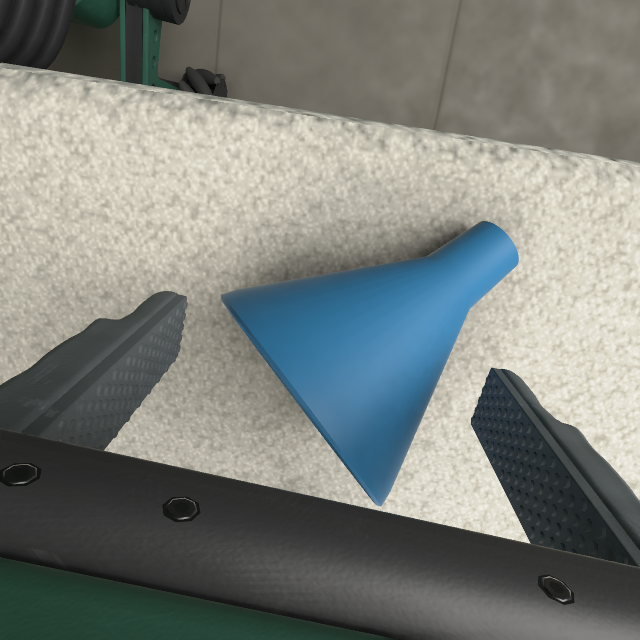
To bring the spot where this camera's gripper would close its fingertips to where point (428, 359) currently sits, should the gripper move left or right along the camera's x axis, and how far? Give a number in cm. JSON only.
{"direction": "right", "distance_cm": 3.3}

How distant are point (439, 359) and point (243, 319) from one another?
73 millimetres

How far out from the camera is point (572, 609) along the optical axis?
0.065m

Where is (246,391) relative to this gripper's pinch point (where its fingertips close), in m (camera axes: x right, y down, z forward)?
(-0.041, 0.020, 0.065)

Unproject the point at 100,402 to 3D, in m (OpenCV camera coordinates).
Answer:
(-0.049, 0.019, 0.114)

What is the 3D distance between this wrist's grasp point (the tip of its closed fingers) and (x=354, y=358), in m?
0.025

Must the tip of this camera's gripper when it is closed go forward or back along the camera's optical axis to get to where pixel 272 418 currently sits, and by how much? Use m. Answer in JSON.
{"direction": "forward", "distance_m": 0.069}

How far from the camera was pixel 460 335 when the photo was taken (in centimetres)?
23.8

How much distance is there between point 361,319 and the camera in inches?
6.66

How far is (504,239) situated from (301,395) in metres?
0.108

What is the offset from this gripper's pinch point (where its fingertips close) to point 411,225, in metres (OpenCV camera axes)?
(0.035, -0.057, 0.037)

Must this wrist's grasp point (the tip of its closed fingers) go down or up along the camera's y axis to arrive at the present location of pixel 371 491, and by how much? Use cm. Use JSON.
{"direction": "down", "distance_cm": 4.0}

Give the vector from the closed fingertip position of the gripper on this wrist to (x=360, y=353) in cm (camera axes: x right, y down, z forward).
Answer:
(0.8, -0.4, -2.3)

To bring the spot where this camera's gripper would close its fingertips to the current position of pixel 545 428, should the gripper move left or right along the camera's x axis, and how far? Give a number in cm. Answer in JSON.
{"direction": "right", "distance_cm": 5.9}

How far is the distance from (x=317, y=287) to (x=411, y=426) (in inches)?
2.30

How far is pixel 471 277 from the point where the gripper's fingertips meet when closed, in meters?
0.063

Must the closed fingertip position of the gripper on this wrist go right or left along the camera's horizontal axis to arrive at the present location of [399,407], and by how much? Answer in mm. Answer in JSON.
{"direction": "right", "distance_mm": 21}

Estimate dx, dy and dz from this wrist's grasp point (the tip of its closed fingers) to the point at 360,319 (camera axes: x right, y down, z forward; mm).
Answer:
(9, -15, -16)

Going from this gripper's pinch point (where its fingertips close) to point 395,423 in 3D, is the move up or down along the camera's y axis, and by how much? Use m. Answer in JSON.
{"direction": "down", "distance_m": 0.019}

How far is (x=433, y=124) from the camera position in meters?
0.916
